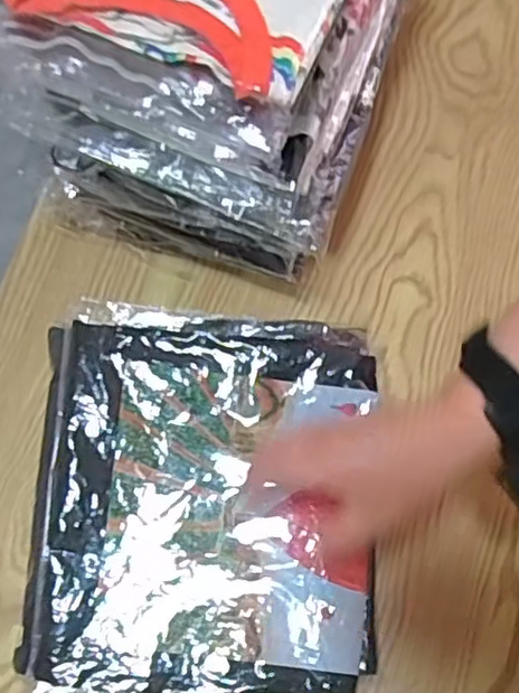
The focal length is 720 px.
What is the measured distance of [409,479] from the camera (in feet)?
1.292

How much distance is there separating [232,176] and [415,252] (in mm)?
201

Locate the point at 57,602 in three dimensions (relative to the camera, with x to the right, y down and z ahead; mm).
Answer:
(-143, 182, 496)

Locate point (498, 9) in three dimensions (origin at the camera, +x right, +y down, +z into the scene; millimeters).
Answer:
(222, -303, 724)

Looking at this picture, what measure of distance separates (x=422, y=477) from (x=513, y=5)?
1.725 feet

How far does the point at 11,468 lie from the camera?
575mm

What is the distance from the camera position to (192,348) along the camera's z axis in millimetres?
549

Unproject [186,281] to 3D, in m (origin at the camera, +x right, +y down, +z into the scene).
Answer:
(-0.061, -0.051, 0.639)

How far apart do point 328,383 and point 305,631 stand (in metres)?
0.183

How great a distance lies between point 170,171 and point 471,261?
0.888 ft

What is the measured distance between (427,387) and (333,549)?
0.162m

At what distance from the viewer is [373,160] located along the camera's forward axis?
2.217ft

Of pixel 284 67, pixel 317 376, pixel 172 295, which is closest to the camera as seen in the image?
pixel 284 67

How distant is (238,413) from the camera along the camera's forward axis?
1.763 feet

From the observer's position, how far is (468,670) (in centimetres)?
50.6

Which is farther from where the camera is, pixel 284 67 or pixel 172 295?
pixel 172 295

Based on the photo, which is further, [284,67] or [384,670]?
[384,670]

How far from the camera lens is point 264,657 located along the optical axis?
0.477 metres

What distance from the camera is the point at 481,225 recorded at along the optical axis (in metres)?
0.646

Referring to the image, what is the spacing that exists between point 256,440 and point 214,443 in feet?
0.103

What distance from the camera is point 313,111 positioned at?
0.499m

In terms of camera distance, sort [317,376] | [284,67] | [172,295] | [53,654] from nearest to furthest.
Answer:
1. [284,67]
2. [53,654]
3. [317,376]
4. [172,295]
